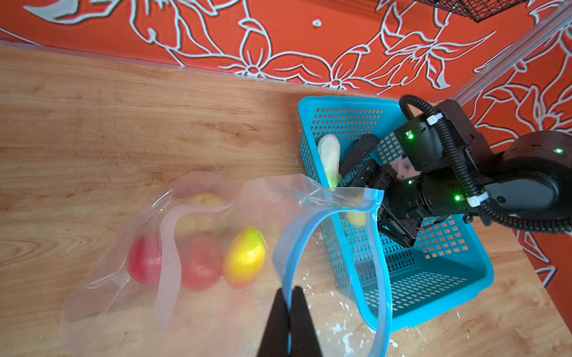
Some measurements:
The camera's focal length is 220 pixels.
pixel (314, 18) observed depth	45.6 centimetres
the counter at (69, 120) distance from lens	36.4 centimetres
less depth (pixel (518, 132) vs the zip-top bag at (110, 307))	The zip-top bag at (110, 307)
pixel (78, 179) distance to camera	33.3 centimetres
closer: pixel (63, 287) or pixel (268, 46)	Pixel (63, 287)
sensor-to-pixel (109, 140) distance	36.9 centimetres
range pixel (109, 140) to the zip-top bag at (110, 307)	24.1 centimetres
